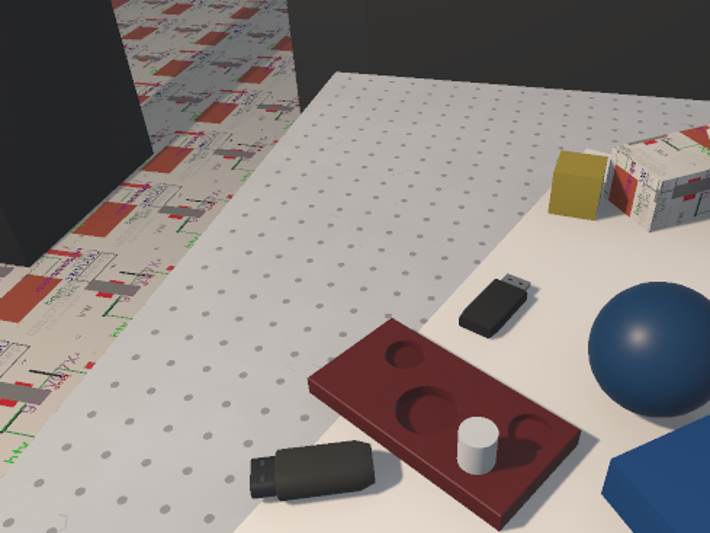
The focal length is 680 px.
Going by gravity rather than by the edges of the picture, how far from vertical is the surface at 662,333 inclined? 54 degrees.
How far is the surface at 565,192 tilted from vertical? 0 degrees.
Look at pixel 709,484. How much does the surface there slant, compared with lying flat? 0 degrees.
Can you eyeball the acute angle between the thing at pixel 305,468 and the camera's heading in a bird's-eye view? 88 degrees.
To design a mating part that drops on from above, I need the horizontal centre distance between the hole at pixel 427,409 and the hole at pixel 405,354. 3.5 cm.
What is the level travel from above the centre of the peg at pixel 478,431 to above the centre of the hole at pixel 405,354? 6.6 cm.
